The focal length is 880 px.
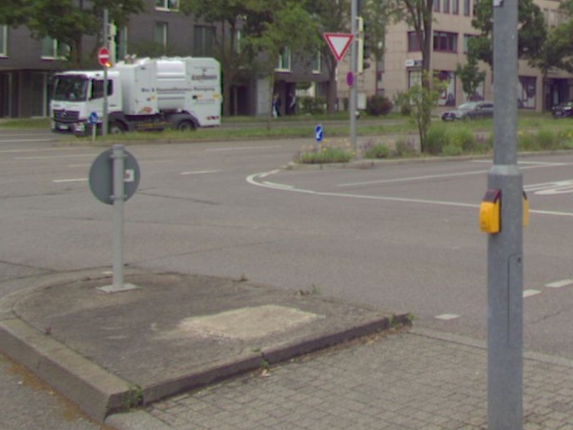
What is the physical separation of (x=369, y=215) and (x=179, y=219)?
2221 millimetres

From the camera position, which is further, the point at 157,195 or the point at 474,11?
the point at 474,11

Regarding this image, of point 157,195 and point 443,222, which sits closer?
point 443,222

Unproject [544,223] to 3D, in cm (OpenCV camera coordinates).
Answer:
(282, 12, 948)

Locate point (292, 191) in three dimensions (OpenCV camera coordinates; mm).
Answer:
(112, -362, 14029)

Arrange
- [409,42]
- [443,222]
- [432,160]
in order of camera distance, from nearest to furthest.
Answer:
[443,222] → [432,160] → [409,42]

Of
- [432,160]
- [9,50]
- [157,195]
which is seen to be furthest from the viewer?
[9,50]

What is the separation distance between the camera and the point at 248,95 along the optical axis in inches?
2478

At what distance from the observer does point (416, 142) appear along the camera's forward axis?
25068 mm

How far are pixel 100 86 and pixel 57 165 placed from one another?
13.9 m

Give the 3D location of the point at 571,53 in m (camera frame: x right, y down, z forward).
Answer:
(24.58, -13.43, 73.04)

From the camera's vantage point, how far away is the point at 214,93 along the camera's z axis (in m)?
37.0

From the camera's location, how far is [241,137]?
30352 mm

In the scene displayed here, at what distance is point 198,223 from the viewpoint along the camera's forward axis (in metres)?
10.7

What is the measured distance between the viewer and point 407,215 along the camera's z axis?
10407mm

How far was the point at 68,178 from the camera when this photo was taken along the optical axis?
57.3 feet

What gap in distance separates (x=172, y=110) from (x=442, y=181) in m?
22.5

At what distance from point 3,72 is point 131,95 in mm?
26910

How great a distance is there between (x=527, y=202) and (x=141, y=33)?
152ft

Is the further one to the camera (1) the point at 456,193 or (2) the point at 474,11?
(2) the point at 474,11

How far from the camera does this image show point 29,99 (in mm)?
55760

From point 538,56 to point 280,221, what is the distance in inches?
2760

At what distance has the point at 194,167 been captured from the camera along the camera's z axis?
1958 cm
